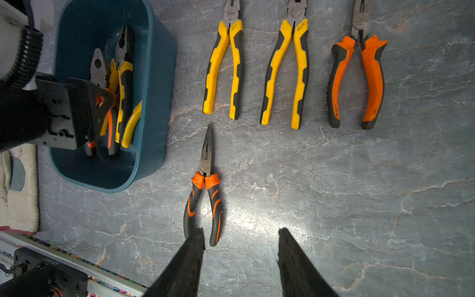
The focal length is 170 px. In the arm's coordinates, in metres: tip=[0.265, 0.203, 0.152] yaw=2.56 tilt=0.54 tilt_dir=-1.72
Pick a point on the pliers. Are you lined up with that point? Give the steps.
Pliers: at (217, 64)
Spot straight below the gripper: (264, 185)
Gap right in the picture ≈ -0.065 m
Gap up in the picture ≈ 0.159 m
Picture right, in the arm's axes = (cos(yaw), sin(yaw)) = (cos(2.56), sin(2.56)) = (-0.836, 0.549)
Picture up, in the arm's axes = (-sin(yaw), cos(yaw)) = (-0.549, -0.836)
Move = gap right * picture right + gap up * picture up = -0.065 * (-0.836, 0.549) + 0.159 * (-0.549, -0.836) = (-0.033, -0.169) m
Goal = tip + move = (0.265, 0.203) + (-0.033, -0.169) = (0.232, 0.034) m
Distance to move = sqrt((-0.033)^2 + (-0.169)^2) = 0.172 m
Lined up (within 0.02 m)? 0.172 >= 0.02, so no
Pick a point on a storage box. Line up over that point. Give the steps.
Storage box: at (157, 89)
Spot straight below the gripper: (264, 185)
Gap right in the picture ≈ -0.138 m
Gap up in the picture ≈ 0.120 m
Picture right, in the arm's axes = (cos(yaw), sin(yaw)) = (cos(2.56), sin(2.56)) = (-0.836, 0.549)
Picture up, in the arm's axes = (-sin(yaw), cos(yaw)) = (-0.549, -0.836)
Move = gap right * picture right + gap up * picture up = -0.138 * (-0.836, 0.549) + 0.120 * (-0.549, -0.836) = (0.049, -0.176) m
Goal = tip + move = (0.265, 0.203) + (0.049, -0.176) = (0.314, 0.027) m
Distance to move = sqrt(0.049^2 + (-0.176)^2) = 0.183 m
Lined up before the move (within 0.02 m)? 0.183 >= 0.02, so no
